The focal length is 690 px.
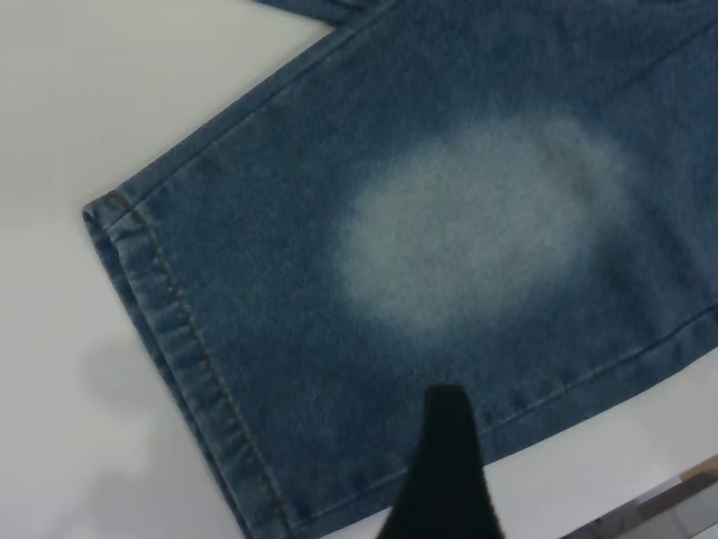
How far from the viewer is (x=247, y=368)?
26.9cm

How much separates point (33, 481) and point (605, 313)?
240 mm

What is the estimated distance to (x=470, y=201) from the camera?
294 mm

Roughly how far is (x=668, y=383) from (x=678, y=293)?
0.041m

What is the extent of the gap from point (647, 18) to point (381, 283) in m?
0.165

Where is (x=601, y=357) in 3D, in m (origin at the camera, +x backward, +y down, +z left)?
(-0.307, 0.036, -0.104)

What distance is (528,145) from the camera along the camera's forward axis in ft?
0.975

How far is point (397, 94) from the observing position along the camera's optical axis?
285 millimetres

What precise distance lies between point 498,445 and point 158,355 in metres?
0.146

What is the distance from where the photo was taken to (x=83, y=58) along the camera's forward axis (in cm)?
26.2

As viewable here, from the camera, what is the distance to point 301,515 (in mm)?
273

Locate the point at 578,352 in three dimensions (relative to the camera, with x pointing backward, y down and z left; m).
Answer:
(-0.304, 0.033, -0.093)

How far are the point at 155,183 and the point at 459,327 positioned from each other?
0.136 meters

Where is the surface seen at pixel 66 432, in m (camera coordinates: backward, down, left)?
(-0.257, 0.058, 0.111)

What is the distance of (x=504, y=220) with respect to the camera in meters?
0.297

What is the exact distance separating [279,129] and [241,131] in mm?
15

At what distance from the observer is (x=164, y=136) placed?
26.7cm

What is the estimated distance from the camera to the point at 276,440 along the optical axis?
0.271 metres
